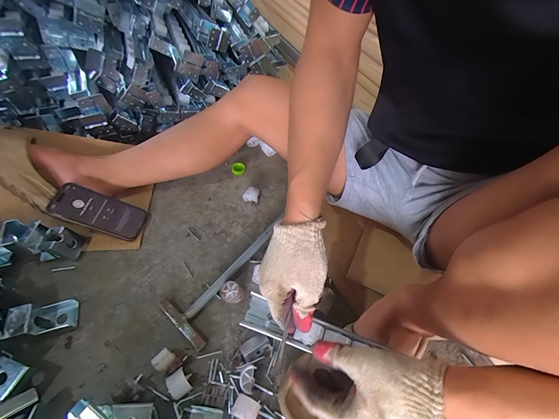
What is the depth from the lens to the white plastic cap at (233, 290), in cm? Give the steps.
Edges: (219, 292), (244, 292)
Real span across the line of sight: about 4.2 cm
Span in pixels = 244 - 219 = 25 px
Focal length: about 270 px
Distance from the camera = focal length * real span / span in pixels = 270 * 4.2 / 25 = 45.4 cm
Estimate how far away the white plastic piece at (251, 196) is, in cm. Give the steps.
Edges: (242, 195), (259, 195)
Real span across the line of sight: about 3.7 cm
Span in pixels = 259 - 242 = 17 px
Distance from the camera = focal length * real span / span in pixels = 270 * 3.7 / 17 = 58.8 cm
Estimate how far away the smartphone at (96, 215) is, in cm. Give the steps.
Edges: (53, 196), (143, 228)
Real span across the line of sight: about 17.9 cm
Span in pixels = sqrt((143 - 53)^2 + (228 - 196)^2) = 96 px
Distance from the camera = focal length * real span / span in pixels = 270 * 17.9 / 96 = 50.3 cm
